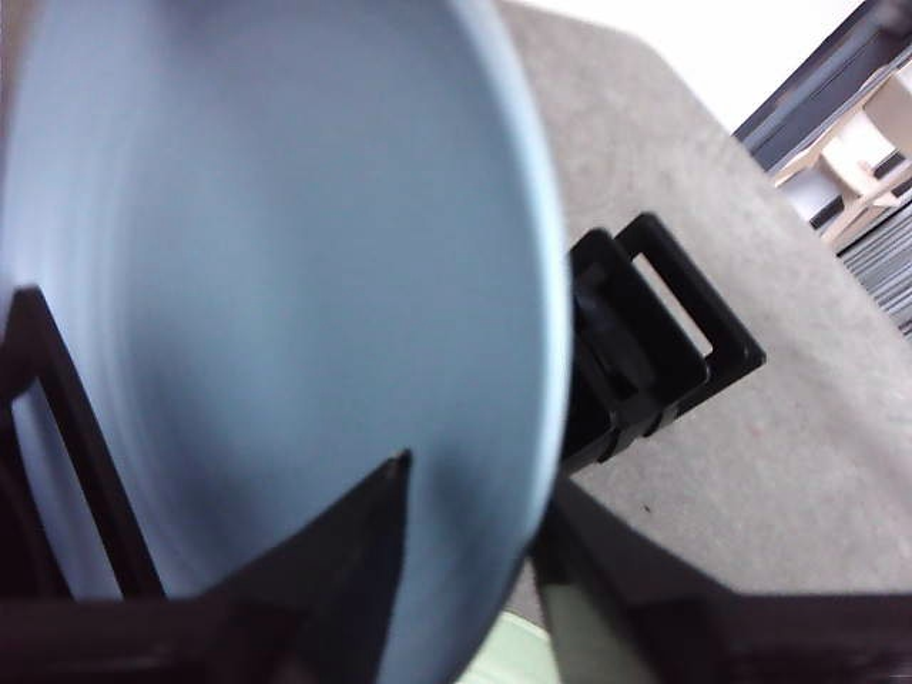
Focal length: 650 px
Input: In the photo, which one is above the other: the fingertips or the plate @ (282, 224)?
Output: The plate @ (282, 224)
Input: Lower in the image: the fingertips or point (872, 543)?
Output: Point (872, 543)
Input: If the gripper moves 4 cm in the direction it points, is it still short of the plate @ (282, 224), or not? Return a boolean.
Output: True
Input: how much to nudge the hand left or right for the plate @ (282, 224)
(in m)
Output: Left by 0.048 m
